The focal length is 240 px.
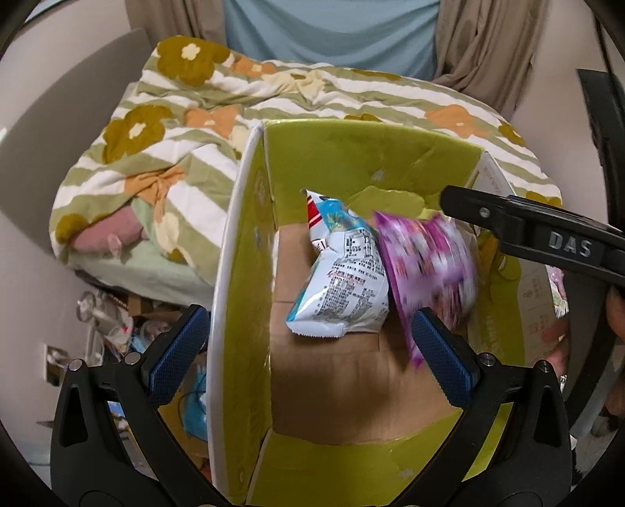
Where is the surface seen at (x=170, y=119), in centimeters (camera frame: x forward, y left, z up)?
(60.5, 45.3, 38.6)

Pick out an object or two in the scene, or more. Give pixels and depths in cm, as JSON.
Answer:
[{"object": "white-and-blue snack bag", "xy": [344, 281], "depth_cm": 17.2}, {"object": "open green cardboard box", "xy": [250, 242], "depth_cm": 17.1}, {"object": "purple snack bag", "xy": [426, 269], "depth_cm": 17.7}]

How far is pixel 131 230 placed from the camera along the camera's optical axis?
0.463 metres

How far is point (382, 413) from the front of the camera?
183 millimetres

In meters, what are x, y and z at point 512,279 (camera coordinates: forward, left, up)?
(0.170, -0.194, -0.038)

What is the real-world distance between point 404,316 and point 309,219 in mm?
114

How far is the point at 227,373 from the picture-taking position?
0.108 meters

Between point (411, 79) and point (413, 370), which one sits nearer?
point (413, 370)

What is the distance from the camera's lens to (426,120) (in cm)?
73.0

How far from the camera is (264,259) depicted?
8.39 inches

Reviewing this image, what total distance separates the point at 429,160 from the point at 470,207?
14.7cm

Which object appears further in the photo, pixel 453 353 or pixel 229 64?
pixel 229 64

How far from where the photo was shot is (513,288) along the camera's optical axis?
0.167 metres

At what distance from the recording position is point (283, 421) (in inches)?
6.97

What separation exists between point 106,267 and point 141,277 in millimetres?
146

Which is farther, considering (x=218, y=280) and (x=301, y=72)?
(x=301, y=72)

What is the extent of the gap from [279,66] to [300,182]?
0.985m

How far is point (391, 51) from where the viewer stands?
3.278 feet
